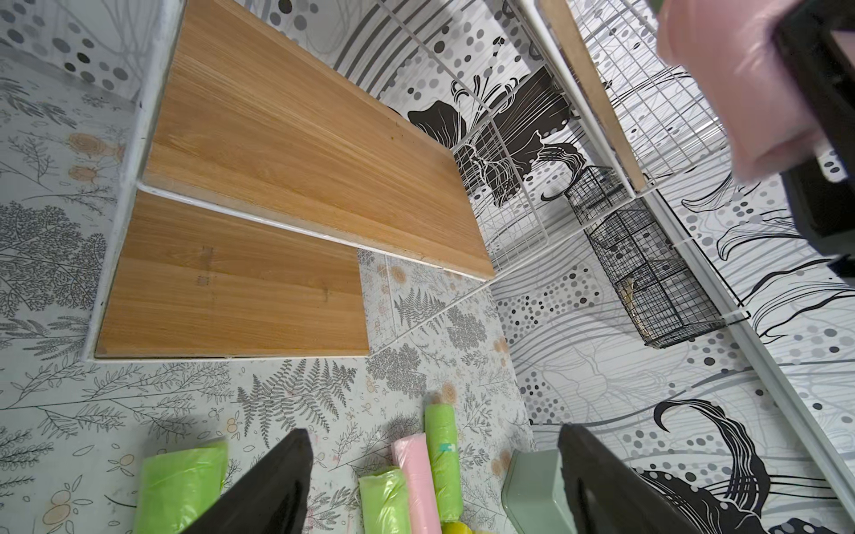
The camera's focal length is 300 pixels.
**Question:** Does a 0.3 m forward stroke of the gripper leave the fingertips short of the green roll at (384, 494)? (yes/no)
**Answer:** no

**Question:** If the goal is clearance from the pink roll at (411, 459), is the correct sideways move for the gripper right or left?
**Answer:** right

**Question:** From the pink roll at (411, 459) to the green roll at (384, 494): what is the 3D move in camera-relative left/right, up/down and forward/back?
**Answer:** 0.028 m left, 0.007 m down and 0.054 m back

